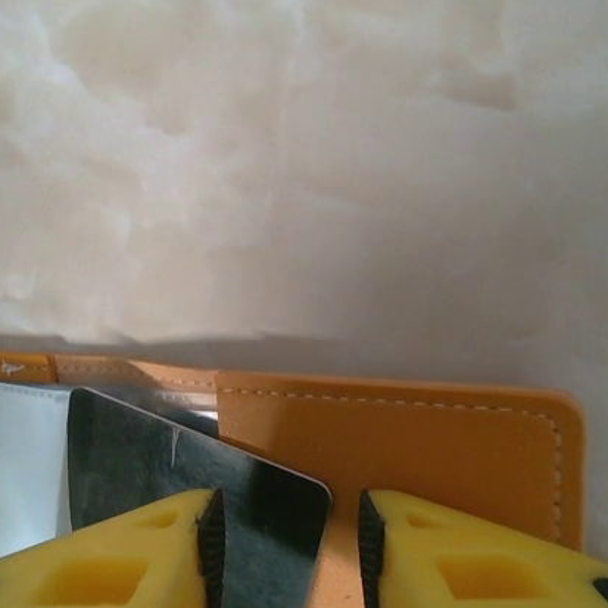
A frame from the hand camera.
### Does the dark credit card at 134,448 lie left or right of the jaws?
Left

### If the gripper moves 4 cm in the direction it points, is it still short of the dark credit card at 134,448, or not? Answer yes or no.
No

